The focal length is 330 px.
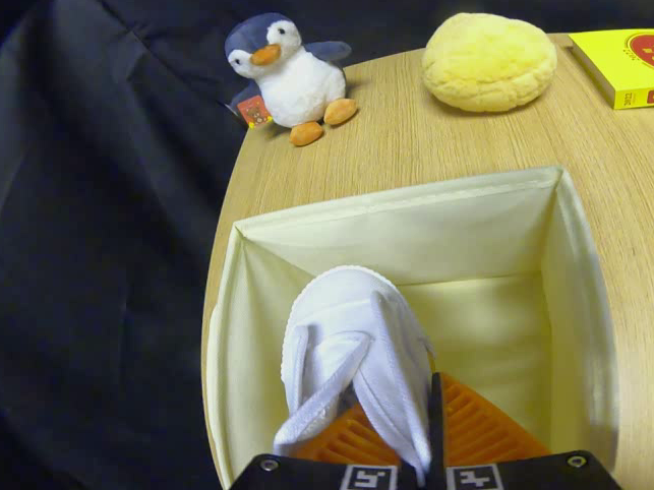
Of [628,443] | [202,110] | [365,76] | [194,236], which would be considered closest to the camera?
[628,443]

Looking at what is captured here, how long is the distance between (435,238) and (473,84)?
8.99 inches

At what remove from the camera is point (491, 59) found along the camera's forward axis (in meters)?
0.26

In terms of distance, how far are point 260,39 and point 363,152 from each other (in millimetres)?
220

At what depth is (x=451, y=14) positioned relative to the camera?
0.43 m

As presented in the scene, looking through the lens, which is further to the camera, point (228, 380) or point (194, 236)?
point (194, 236)

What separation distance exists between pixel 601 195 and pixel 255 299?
0.33m

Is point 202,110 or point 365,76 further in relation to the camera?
point 202,110

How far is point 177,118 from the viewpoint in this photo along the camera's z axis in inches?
28.98

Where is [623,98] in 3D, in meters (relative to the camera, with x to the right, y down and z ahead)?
(0.330, -0.208, 0.237)

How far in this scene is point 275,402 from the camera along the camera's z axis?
20.0 centimetres

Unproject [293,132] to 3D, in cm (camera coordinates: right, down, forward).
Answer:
(-5.6, -18.2, 45.6)

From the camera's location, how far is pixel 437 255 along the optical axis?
221 millimetres

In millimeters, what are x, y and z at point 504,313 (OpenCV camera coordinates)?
(145, 68, 244)

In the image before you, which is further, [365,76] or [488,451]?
[365,76]

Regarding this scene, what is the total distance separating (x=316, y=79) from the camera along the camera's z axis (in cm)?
39.7

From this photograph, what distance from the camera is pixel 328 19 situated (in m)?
0.51

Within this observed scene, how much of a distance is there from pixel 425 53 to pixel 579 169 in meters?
0.24

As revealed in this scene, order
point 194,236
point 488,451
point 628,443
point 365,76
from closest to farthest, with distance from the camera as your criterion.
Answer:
1. point 488,451
2. point 628,443
3. point 365,76
4. point 194,236

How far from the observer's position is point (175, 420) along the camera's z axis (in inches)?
24.57

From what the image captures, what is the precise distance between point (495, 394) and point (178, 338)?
73.2 cm

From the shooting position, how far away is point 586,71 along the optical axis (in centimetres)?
29.7

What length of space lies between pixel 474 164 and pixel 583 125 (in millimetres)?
150
